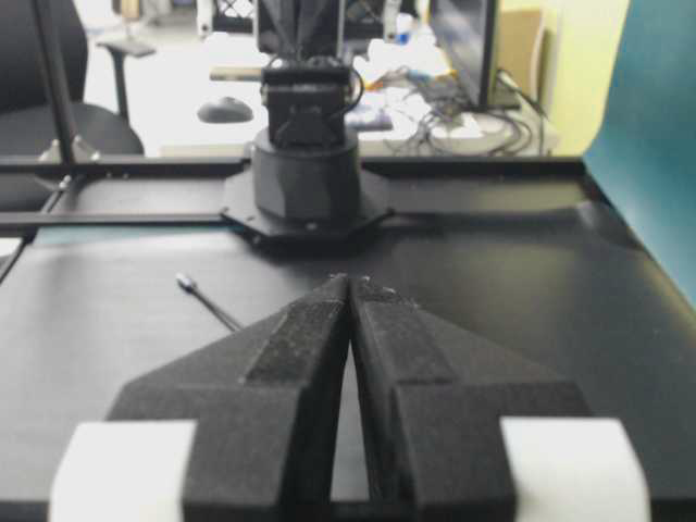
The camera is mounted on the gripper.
Q: Range to the point at 554,233? Roughly is fine.
A: 73 cm
Q: what's the real distance the point at 435,96 to the point at 231,103
Roughly is fine.
A: 34 cm
Q: Depth to the point at 435,96, please. Roughly is fine.
A: 119 cm
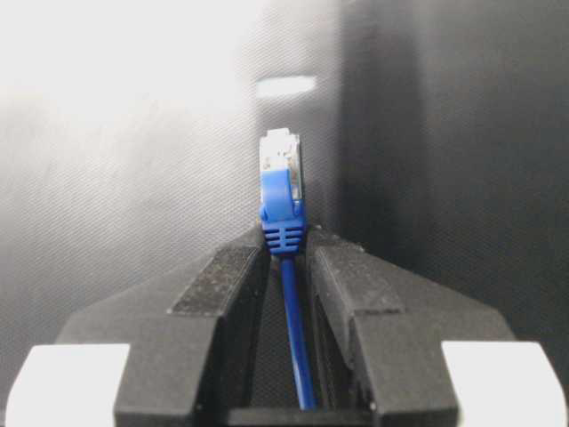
Q: Range to the point at 475,43? Roughly is fine.
A: 19 cm
Q: what's the real distance the point at 547,100 to the point at 290,81
Roughly is fine.
A: 8 cm
Q: Depth to the point at 283,382, please. Roughly is fine.
A: 16 cm
